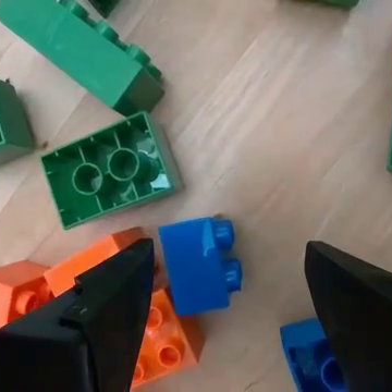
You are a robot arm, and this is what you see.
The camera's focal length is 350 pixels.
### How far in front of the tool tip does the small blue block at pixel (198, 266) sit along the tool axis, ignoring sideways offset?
1.6 cm

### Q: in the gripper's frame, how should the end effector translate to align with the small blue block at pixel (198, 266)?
left: 0.9 cm, then down: 1.1 cm

